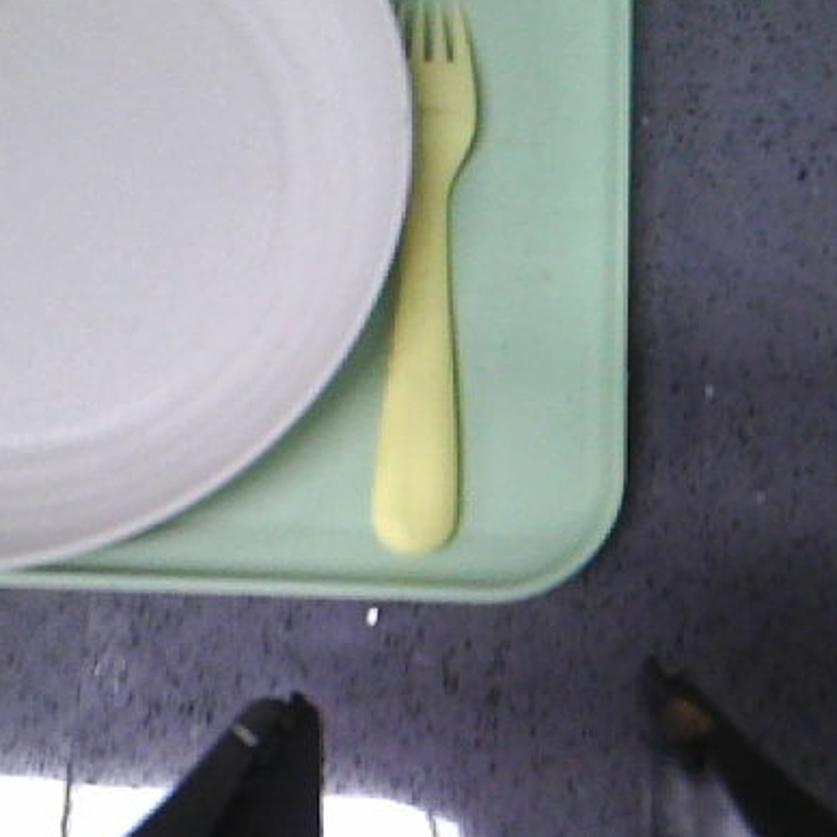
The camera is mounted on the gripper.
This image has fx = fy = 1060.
Query: The distance from the gripper fingertips to the fork at (421, 311) is what (inches)?
Result: 7.2 in
